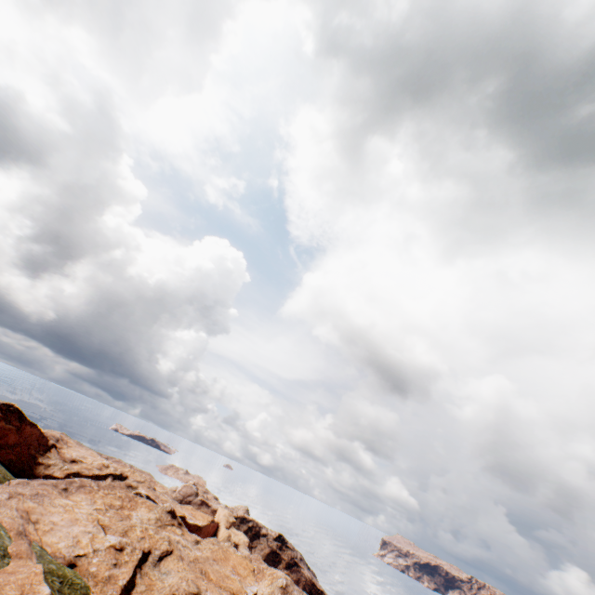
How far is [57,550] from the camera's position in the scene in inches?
1240

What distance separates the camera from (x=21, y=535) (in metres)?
29.2

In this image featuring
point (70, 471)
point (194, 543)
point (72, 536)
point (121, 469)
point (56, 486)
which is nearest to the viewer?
point (72, 536)

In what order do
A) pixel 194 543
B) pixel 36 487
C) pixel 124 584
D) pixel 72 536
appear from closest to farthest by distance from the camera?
pixel 124 584
pixel 72 536
pixel 36 487
pixel 194 543

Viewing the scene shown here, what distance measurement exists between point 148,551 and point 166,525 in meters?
18.1

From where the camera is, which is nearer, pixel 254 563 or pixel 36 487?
pixel 36 487

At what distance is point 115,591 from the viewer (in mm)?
30375

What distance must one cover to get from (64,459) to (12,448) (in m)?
17.1

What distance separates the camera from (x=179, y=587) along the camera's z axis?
33.4 m

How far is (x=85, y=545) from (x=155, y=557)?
8.92 meters

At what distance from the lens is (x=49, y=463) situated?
59.0 meters

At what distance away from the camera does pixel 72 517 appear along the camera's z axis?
1515 inches

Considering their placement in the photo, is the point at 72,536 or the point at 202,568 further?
the point at 202,568

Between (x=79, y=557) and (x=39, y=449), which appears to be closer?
(x=79, y=557)

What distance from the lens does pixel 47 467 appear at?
57.8m

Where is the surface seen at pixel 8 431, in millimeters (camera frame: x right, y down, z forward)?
(-50335, 23425, 51875)

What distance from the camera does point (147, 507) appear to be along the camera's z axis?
57219mm

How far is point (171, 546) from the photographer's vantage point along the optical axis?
4162 centimetres

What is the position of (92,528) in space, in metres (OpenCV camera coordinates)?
(-26.49, 29.85, 38.44)

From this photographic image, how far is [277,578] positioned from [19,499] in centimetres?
5103

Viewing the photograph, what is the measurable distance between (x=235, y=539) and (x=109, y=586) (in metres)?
55.1

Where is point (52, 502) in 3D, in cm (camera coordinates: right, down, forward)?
(-3273, 2739, 3975)

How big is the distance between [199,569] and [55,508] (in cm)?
2120
